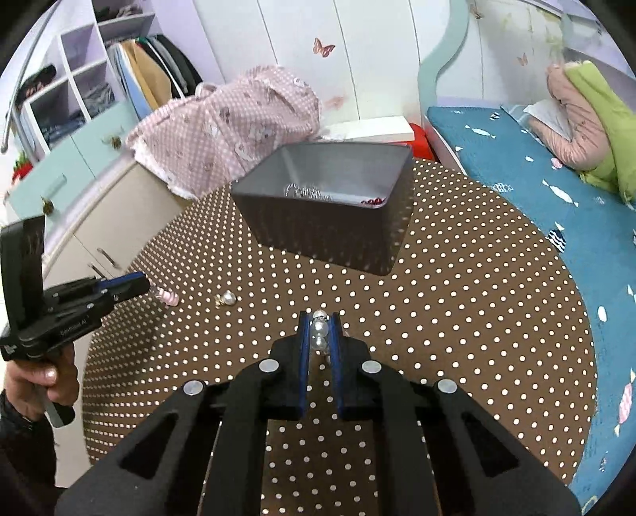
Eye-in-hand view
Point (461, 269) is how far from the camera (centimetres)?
Approximately 17.3 cm
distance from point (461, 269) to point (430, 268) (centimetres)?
Approximately 2.7 cm
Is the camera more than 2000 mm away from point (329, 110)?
No
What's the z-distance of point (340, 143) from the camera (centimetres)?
Approximately 21.5 cm
